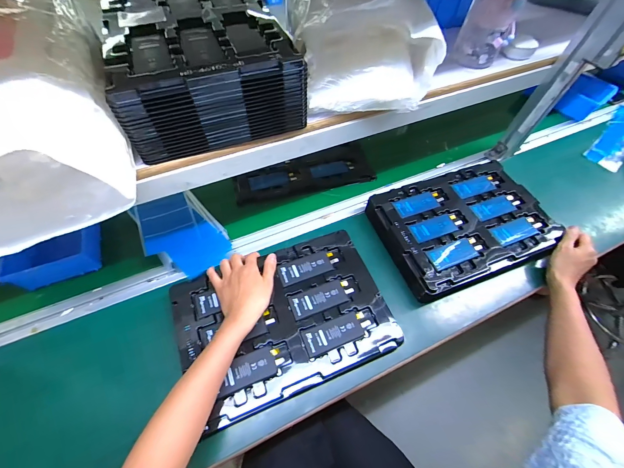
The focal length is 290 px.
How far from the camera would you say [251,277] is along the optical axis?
47.1cm

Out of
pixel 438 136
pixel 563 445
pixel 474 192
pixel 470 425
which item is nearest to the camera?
pixel 563 445

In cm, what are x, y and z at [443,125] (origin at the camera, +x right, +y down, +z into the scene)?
(34.8, -28.7, 77.1)

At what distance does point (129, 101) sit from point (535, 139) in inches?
39.50

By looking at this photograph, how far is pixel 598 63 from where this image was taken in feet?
1.632

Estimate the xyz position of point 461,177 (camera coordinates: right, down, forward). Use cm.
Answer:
(33.0, -12.4, 64.1)

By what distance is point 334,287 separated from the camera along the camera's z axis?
0.509 meters

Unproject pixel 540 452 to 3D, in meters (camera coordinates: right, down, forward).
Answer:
(0.282, 0.270, 0.358)

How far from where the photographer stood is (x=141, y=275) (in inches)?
21.86

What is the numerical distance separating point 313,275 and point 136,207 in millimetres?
368

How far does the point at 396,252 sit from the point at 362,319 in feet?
0.506

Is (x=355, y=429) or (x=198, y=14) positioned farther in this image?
(x=355, y=429)

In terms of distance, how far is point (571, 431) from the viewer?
34.2 centimetres

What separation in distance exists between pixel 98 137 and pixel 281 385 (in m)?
0.392

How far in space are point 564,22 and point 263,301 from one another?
2.782 ft

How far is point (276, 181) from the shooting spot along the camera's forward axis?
0.679 m

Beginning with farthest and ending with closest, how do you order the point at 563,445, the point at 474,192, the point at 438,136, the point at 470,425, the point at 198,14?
the point at 470,425 > the point at 438,136 > the point at 474,192 > the point at 198,14 > the point at 563,445

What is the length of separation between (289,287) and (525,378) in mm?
780

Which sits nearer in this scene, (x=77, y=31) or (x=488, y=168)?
(x=77, y=31)

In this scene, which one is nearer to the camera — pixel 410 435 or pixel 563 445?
pixel 563 445

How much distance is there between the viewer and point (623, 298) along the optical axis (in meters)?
1.112

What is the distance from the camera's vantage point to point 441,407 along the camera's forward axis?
0.965 m

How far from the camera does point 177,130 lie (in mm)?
367
